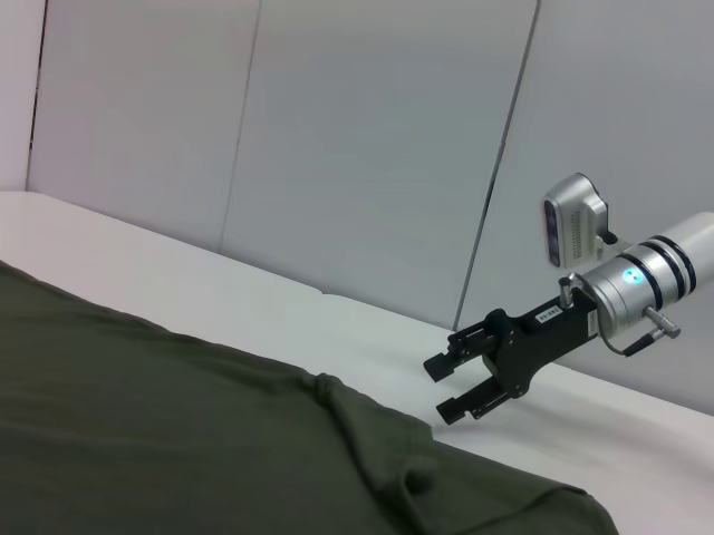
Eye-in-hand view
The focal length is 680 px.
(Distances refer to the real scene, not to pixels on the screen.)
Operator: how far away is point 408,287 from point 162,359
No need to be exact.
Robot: 16 inches
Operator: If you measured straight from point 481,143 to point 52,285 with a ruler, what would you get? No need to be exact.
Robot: 21 inches
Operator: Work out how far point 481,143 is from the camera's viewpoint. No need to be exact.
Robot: 34 inches
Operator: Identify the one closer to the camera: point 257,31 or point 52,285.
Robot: Point 52,285
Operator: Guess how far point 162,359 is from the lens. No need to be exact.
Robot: 24 inches
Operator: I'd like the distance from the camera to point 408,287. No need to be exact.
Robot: 36 inches
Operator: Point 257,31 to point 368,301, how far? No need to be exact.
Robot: 16 inches
